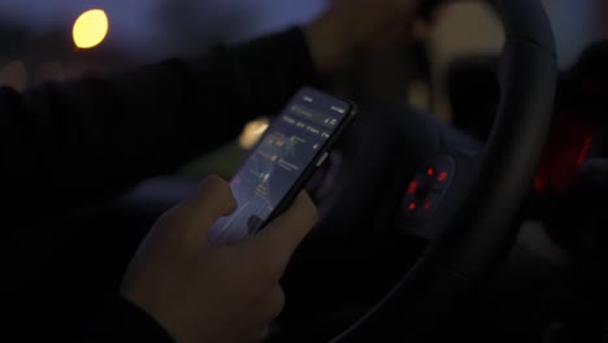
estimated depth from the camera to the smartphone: 86.7 cm.
